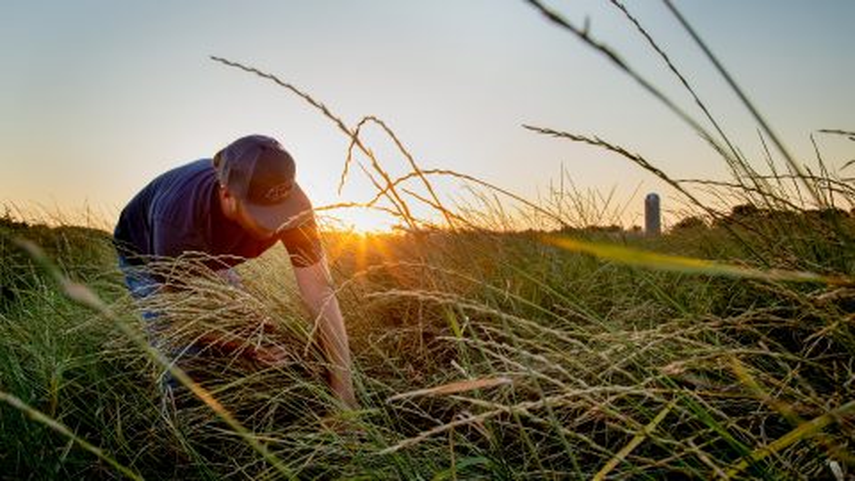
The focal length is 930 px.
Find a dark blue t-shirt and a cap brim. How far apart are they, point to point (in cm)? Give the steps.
Dark blue t-shirt: at (198, 223), depth ≈ 220.4 cm
Cap brim: at (282, 211), depth ≈ 222.0 cm
Offset across the image ≈ 19.7 cm
Depth offset = 222.0 - 220.4 = 1.6 cm
Total distance = √(offset across the image² + depth offset²) = √(19.7² + 1.6²) = 19.8 cm
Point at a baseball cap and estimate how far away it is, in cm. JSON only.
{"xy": [262, 182], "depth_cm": 217.8}
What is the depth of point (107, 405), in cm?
172.9
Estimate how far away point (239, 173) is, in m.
2.16
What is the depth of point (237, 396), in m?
1.71
